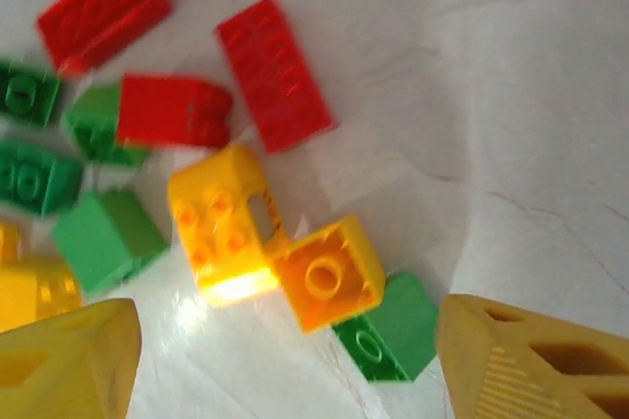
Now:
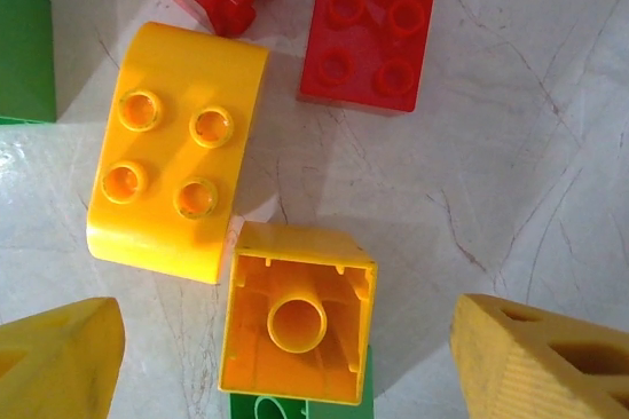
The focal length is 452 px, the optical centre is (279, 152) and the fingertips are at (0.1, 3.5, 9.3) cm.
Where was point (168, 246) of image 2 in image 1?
[239, 276]
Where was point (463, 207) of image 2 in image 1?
[417, 150]
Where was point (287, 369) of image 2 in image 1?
[333, 306]
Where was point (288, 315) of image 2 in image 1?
[318, 278]
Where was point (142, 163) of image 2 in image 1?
[203, 241]
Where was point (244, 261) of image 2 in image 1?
[276, 262]
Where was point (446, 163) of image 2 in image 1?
[388, 132]
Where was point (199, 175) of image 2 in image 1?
[231, 229]
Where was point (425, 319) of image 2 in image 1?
[442, 234]
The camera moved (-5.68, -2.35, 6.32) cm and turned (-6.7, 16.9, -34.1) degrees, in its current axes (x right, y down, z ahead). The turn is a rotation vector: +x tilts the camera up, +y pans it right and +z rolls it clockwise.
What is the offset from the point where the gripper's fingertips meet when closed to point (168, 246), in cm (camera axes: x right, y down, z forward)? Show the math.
Same point in image 1: (239, 276)
Lens distortion: small
Corrected for the turn = (239, 276) rotated by (6.7, -16.9, 34.1) degrees = (53, 145)
Shift in x = 53 − 168 = -115 px
Pixels from centre = 53 − 279 = -226 px
Depth = (focal length × move right − pixels from centre × move ahead) / shift = (452 × (-5.68) − (-226) × 6.32) / (-115) = (-2567.36 − (-1428.32)) / (-115) = -1139.04 / (-115) = 9.9 cm
Right of the camera = (x − centre x) × depth / focal length = (168 − 279) × 9.9 / 452 = -2.4 cm
Down from the camera = (y − centre y) × depth / focal length = (246 − 152) × 9.9 / 452 = 2.1 cm
Offset = (right, down, depth) − fingertips = (-2.4, 2.1, 9.9) − (0.1, 3.5, 9.3) = (-2.5, -1.4, 0.6) cm
Would the fingertips close on that exact spot? maybe
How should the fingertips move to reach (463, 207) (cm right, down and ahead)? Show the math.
Same point in image 1: (417, 150)
Lens distortion: small
Corrected for the turn = (417, 150) rotated by (6.7, -16.9, 34.1) degrees = (280, 138)
Shift in x = 280 − 463 = -183 px
Pixels from centre = 280 − 279 = 1 px
Depth = (focal length × move right − pixels from centre × move ahead) / shift = (452 × (-5.68) − 1 × 6.32) / (-183) = (-2567.36 − 6.32) / (-183) = -2573.68 / (-183) = 14.1 cm
Right of the camera = (x − centre x) × depth / focal length = (463 − 279) × 14.1 / 452 = 5.7 cm
Down from the camera = (y − centre y) × depth / focal length = (207 − 152) × 14.1 / 452 = 1.7 cm
Offset = (right, down, depth) − fingertips = (5.7, 1.7, 14.1) − (0.1, 3.5, 9.3) = (5.6, -1.8, 4.8) cm
Would the fingertips close on that exact spot? no
